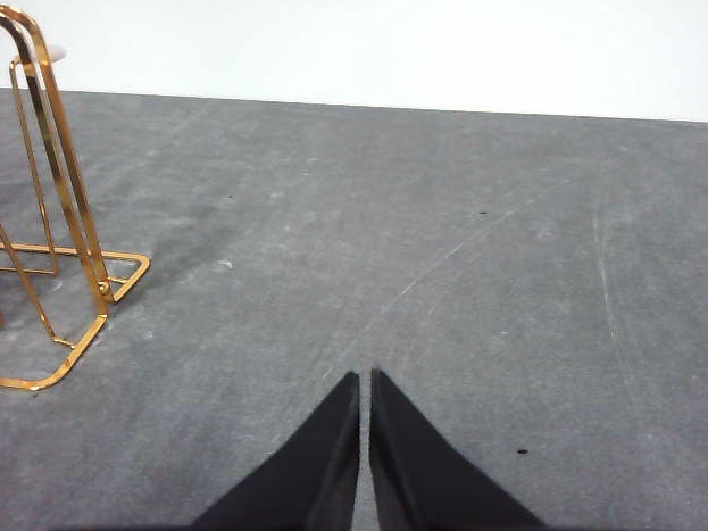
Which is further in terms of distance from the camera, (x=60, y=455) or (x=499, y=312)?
(x=499, y=312)

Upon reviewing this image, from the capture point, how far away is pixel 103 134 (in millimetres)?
577

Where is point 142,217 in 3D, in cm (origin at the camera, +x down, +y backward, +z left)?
(-3.9, -42.5, 17.3)

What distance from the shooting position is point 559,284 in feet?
1.160

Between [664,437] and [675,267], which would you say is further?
[675,267]

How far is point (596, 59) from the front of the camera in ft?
2.022

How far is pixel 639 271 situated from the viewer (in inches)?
14.49

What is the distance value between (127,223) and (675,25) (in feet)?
2.056

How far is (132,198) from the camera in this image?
17.78 inches

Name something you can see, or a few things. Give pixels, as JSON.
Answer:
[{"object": "rack", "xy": [58, 212]}]

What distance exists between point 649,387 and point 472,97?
1.559 ft

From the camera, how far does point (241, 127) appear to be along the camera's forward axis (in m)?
0.602

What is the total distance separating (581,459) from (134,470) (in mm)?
205

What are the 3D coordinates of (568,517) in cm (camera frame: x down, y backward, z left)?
(10.7, -21.6, -9.1)

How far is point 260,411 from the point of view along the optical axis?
0.261 m

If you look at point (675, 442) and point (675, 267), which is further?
point (675, 267)

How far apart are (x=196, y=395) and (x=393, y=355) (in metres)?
0.110

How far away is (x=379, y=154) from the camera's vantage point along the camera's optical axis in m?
0.546
